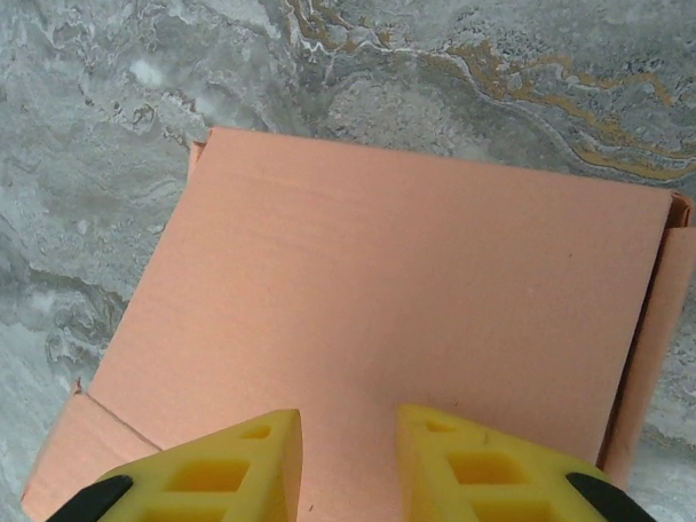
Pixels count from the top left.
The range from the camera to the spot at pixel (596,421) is 3.3 inches.
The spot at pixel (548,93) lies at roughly 5.5 inches from the camera.
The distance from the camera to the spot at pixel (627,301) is 3.4 inches.
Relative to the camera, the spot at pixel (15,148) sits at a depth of 13.9 inches.
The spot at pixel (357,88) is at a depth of 7.0 inches.
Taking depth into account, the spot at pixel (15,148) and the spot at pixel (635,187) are 16.7 inches apart.
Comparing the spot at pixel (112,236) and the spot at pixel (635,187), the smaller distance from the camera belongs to the spot at pixel (635,187).
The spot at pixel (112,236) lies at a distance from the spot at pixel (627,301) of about 11.0 inches.
